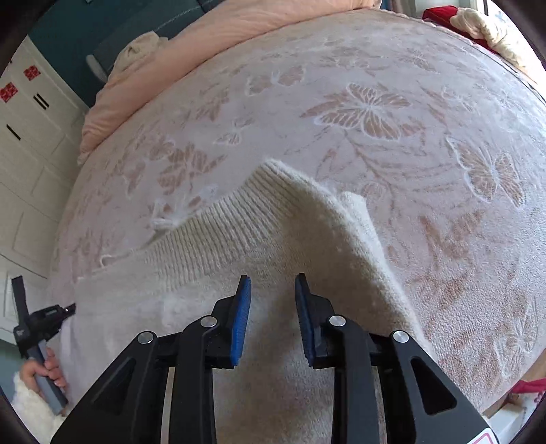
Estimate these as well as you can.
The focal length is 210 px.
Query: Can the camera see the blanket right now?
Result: Yep
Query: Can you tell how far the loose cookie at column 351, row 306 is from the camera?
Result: No loose cookie in view, so I can't say.
